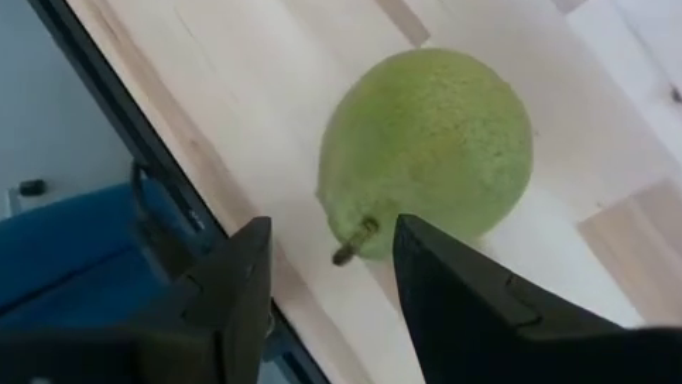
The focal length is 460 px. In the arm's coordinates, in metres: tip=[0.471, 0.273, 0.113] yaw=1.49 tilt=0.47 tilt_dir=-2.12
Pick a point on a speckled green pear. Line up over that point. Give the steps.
Speckled green pear: pixel (427, 156)
Going straight down, the gripper lands at: (358, 215)
Error right in the image ≈ 0.016 m
Error up in the image ≈ 0.015 m
Image right, in the arm's axes = (cos(yaw), sin(yaw)) = (cos(1.49), sin(1.49)) = (0.081, 0.997)
Image up, in the arm's axes = (-sin(yaw), cos(yaw)) = (-0.997, 0.081)
Move = error right · image right + error up · image up = 0.016 · (0.081, 0.997) + 0.015 · (-0.997, 0.081) = (-0.014, 0.017) m
Target = tip + move = (0.471, 0.273) + (-0.014, 0.017) = (0.457, 0.290) m
Length of the move = √((-0.014)² + 0.017²) = 0.022 m
Lined up before the move (within 0.02 m)? 0.022 ≥ 0.02, so no
